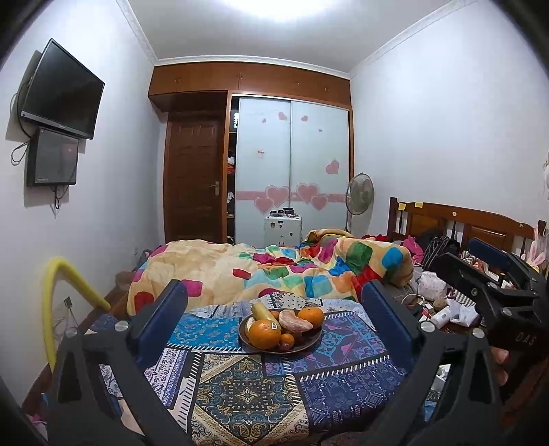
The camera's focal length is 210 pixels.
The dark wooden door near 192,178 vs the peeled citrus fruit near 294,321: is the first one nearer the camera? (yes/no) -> No
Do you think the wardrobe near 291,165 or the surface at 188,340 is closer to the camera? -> The surface at 188,340
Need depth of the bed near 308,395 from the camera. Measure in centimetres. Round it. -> 26 cm
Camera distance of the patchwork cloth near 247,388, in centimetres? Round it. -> 28 cm
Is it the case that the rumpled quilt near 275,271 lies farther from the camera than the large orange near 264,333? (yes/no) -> Yes
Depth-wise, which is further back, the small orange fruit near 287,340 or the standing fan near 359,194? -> The standing fan
